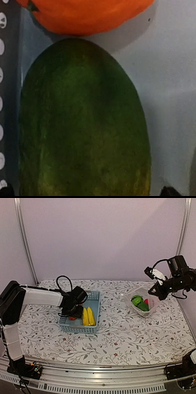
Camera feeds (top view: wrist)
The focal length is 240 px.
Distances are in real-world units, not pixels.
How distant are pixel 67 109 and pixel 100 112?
1.2 centimetres

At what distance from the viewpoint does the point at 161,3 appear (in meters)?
0.124

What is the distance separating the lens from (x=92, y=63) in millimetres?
96

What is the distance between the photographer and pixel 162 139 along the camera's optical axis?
0.122 m

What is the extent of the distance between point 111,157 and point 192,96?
0.062 metres

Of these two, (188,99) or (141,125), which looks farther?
(188,99)

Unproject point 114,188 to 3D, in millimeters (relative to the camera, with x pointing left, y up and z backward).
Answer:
(-7, -34, -84)

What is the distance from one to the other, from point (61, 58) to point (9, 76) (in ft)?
0.142

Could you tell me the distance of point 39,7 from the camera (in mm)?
84

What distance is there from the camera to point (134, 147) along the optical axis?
0.305 ft

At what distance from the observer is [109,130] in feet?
0.293

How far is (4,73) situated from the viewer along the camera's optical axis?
0.117 m

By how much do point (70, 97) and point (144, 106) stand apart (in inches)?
1.95

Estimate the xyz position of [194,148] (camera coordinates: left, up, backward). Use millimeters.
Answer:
(-53, -28, -120)

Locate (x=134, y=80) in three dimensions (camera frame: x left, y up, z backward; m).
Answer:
(-0.019, 0.009, -0.125)

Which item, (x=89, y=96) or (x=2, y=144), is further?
(x=2, y=144)

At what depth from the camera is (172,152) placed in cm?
12.1

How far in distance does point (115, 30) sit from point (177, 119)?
5.9 cm

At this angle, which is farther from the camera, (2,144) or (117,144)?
(2,144)

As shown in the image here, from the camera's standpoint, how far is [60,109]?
0.088 meters
